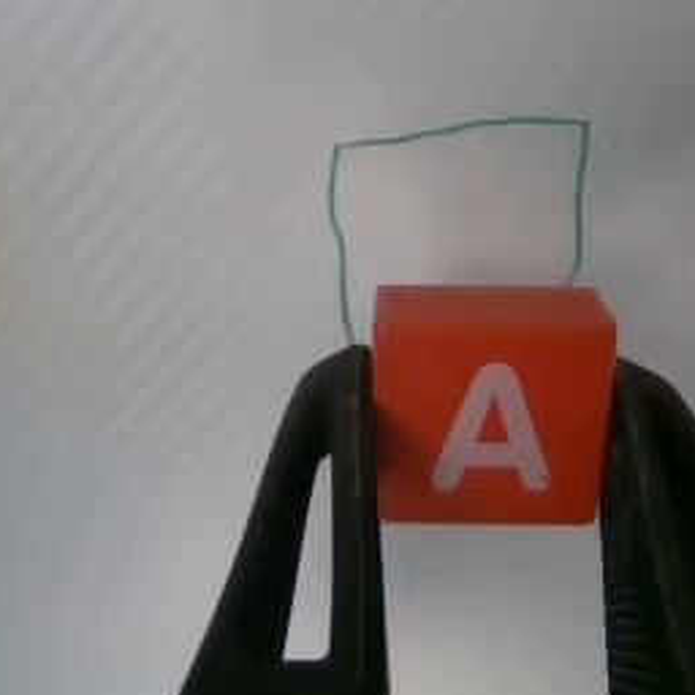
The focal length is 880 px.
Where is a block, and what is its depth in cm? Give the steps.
Pixel: (490, 351)
Edge pixels: (494, 286), (494, 522)
Span in the image = 522 − 286 = 236 px
Real span ≈ 3.1 cm
Depth = focal length × real span ÷ span in the image = 880 × 3.1 ÷ 236 = 11.6 cm
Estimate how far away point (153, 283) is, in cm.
15.1
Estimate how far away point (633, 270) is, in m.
0.15
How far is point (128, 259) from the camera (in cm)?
15.0
